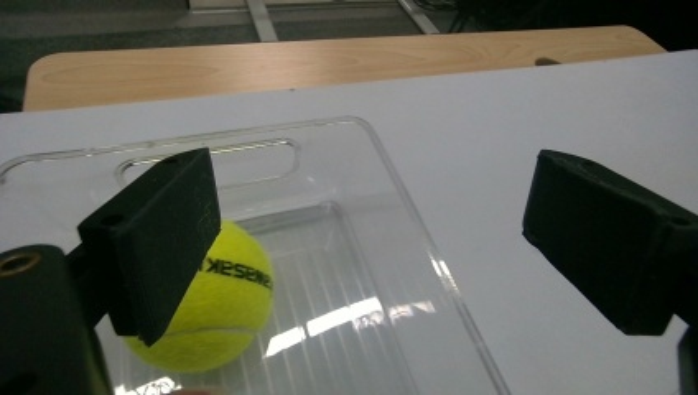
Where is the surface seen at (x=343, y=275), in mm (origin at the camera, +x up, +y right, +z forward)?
(-48, -2, 216)

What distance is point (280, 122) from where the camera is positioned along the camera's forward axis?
11.15 inches

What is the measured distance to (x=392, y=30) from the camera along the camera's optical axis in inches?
66.56

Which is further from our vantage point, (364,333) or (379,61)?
(379,61)

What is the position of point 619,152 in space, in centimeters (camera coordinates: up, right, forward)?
(4.3, 26.3, 34.0)

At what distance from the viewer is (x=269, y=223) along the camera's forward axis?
0.23m

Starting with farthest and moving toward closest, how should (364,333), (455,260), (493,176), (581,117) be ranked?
1. (581,117)
2. (493,176)
3. (455,260)
4. (364,333)

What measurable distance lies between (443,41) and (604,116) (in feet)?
0.65

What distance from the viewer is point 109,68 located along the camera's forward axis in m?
0.32

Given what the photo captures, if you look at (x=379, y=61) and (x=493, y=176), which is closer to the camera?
(x=493, y=176)

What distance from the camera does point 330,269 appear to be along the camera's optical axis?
0.712ft

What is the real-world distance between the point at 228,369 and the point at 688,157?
45.7cm

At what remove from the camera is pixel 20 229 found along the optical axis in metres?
0.15

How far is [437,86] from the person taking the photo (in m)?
0.35

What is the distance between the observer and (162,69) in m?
0.33

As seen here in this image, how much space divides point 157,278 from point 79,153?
0.374 ft

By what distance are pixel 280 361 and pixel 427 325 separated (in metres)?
0.08
